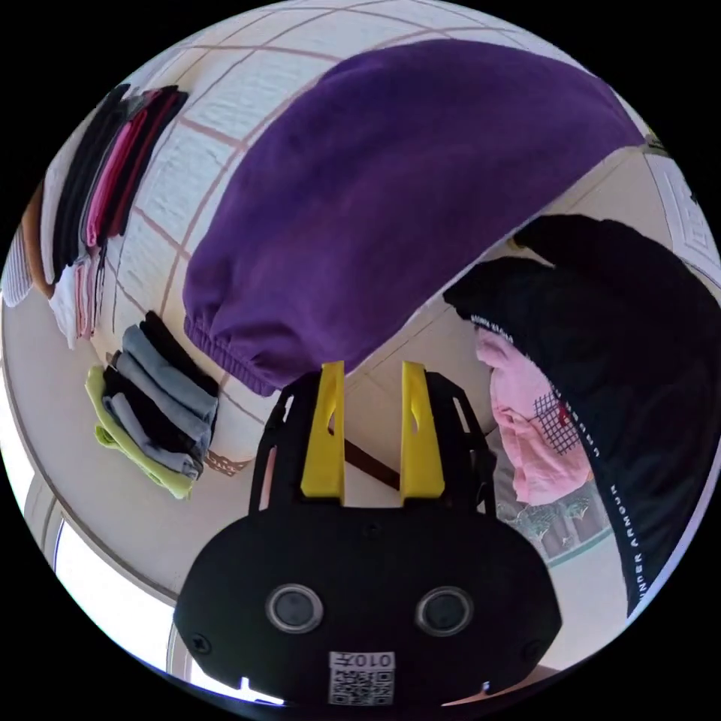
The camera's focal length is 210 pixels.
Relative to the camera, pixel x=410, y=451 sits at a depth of 7.5cm.
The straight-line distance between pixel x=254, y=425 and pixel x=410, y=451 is 48.7cm.
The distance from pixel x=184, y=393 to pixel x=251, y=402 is 14.8cm.
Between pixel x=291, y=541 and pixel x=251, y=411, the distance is 45.1cm.
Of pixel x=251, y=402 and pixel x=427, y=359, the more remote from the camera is pixel x=427, y=359.
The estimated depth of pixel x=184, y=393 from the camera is 33.1cm.
